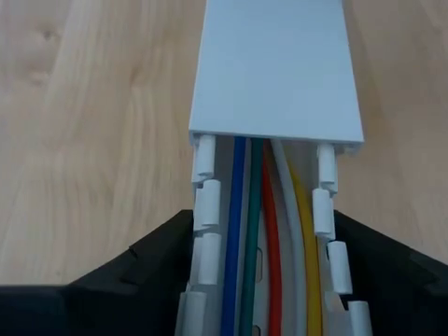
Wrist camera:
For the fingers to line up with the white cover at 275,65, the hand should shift 0.1 in to the right.
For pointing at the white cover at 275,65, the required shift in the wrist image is up.
